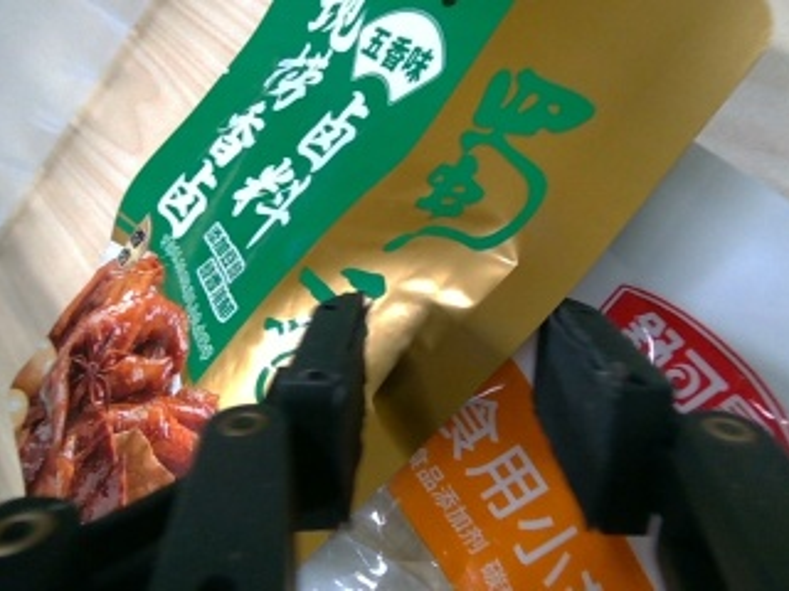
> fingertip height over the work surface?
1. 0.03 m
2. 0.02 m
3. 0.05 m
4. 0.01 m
1
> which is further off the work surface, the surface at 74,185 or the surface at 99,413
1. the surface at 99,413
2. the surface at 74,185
1
